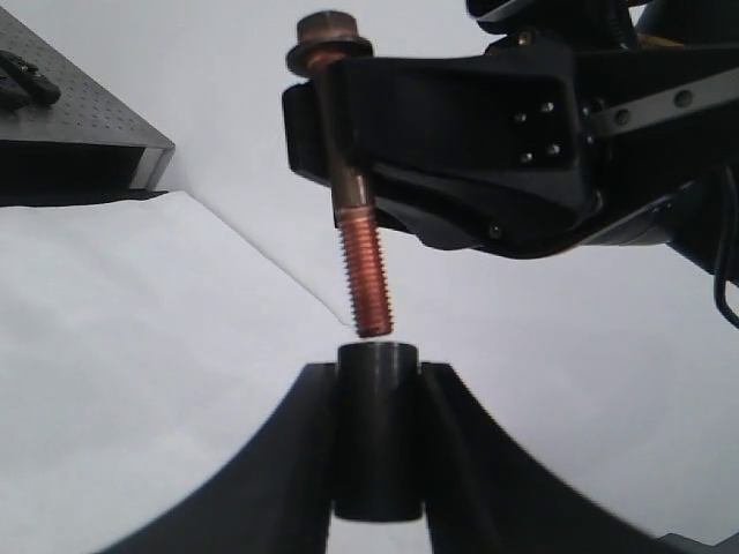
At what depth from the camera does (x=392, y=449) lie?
0.10 metres

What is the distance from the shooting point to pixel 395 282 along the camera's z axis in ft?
2.58

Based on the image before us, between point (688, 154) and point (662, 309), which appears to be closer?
point (688, 154)

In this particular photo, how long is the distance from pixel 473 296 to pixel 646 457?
0.28 meters

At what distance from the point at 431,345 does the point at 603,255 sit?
249 mm

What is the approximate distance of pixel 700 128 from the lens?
13.6 centimetres

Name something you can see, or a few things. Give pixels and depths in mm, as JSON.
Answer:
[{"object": "sleeve", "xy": [374, 434], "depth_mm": 106}, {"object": "bolt", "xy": [352, 221], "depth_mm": 127}]

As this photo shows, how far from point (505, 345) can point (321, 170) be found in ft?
2.13

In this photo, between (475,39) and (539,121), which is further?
(475,39)

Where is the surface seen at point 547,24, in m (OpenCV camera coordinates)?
(0.059, -0.075, 0.190)

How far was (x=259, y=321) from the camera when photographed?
2.265 ft

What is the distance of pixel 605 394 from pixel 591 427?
0.161 ft

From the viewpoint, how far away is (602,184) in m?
0.15

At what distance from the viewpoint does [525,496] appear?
7.0 cm

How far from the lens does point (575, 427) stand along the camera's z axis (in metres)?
0.73

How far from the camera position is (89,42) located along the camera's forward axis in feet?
2.94

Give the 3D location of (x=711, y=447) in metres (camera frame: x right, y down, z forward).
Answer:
(0.405, 0.232, 0.684)

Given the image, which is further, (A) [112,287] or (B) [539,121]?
(A) [112,287]
